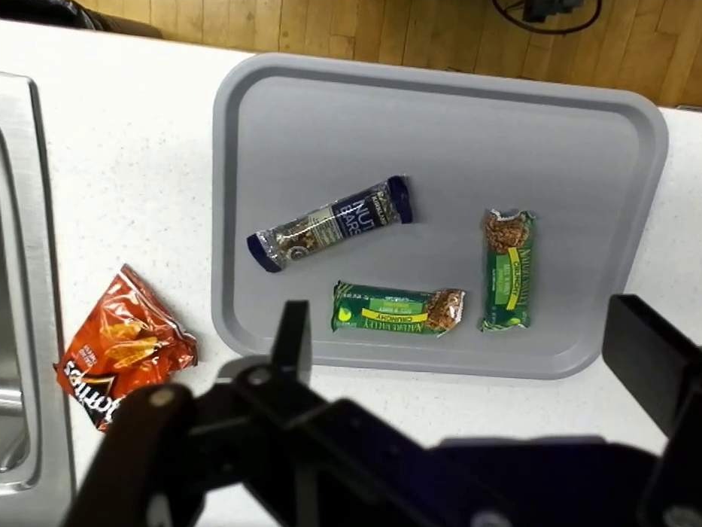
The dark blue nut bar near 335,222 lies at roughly 51.6 centimetres from the camera.
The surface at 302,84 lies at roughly 48.6 centimetres from the camera.
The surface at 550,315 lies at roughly 58.5 centimetres from the camera.
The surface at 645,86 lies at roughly 135.6 centimetres from the camera.
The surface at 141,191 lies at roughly 52.1 centimetres from the camera.
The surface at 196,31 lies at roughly 128.3 centimetres from the camera.
